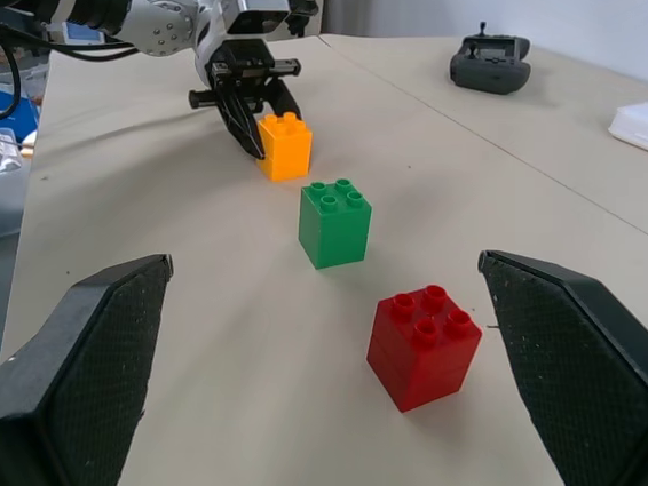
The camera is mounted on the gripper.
### is point (x=131, y=276) behind point (x=451, y=200) depth-wise
no

### is point (x=411, y=428) behind point (x=266, y=18) depth-wise
no

### is point (x=56, y=69) behind point (x=105, y=469) depth-wise
yes

### Checking: how far is point (x=171, y=369) from my camera right now? I need it in metres.
roughly 0.196 m

### I'd like to know the distance between point (x=131, y=276) and point (x=411, y=428). I need it in metres.
roughly 0.141 m

### What is the Euclidean distance between point (x=266, y=18) and point (x=171, y=369)? I need it in metres.
roughly 0.260 m

